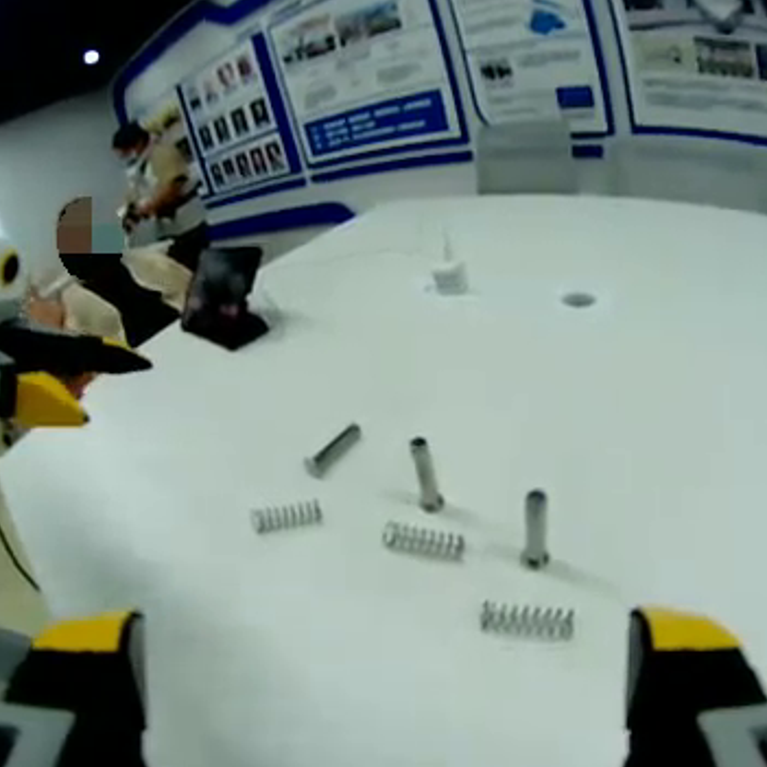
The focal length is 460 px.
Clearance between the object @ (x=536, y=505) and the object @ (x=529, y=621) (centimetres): 3
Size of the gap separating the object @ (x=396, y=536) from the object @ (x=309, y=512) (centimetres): 5
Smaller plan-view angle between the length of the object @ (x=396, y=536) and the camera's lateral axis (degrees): 24
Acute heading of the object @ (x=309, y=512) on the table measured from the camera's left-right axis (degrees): 5
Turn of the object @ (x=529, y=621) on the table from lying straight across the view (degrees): 19
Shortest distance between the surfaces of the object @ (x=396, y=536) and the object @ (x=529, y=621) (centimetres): 4
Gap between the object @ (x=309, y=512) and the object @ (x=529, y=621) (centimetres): 14
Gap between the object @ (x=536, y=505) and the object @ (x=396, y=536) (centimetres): 4
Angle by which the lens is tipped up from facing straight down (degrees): 58
